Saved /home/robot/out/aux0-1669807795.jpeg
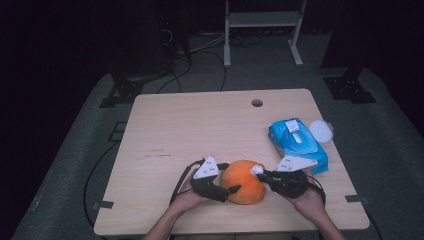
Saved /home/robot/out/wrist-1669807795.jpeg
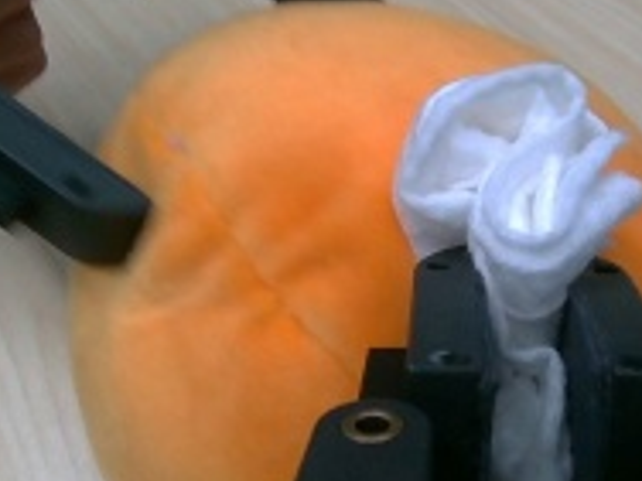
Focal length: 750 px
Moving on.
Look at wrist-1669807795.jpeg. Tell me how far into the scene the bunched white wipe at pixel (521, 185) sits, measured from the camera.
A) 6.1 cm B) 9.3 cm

B

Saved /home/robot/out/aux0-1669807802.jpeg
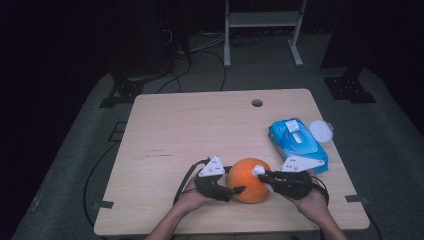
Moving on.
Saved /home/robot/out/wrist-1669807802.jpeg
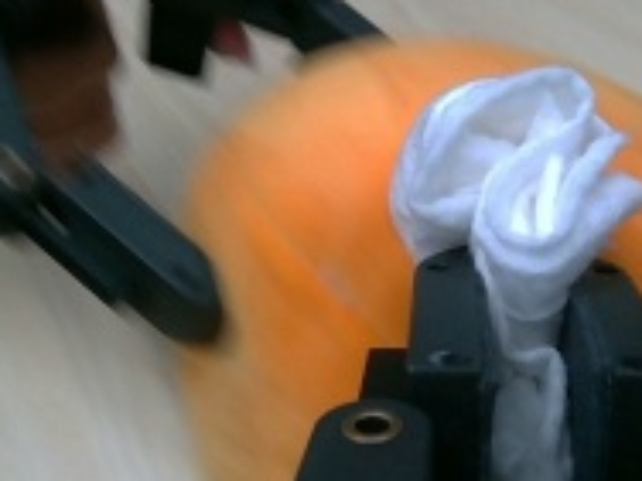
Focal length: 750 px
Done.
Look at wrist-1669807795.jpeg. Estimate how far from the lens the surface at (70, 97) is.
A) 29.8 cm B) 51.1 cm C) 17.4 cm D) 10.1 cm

A

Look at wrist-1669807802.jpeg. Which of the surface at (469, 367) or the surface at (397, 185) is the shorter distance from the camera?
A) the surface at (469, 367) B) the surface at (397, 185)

A

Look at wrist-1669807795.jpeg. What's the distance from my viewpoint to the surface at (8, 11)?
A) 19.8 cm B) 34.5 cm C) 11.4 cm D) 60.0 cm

A

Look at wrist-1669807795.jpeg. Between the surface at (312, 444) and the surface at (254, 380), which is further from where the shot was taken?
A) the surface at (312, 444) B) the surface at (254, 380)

B

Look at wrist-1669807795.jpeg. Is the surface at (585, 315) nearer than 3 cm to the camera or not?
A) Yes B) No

B

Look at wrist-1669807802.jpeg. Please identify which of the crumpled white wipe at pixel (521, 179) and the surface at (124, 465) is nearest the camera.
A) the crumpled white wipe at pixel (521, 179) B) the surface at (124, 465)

A

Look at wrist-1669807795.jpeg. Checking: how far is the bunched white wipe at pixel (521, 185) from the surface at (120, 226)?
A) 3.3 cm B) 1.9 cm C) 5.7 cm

C

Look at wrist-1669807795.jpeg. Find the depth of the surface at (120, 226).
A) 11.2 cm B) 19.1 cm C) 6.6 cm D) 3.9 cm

A

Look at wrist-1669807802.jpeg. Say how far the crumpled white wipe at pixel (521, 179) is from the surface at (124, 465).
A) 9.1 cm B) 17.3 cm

B

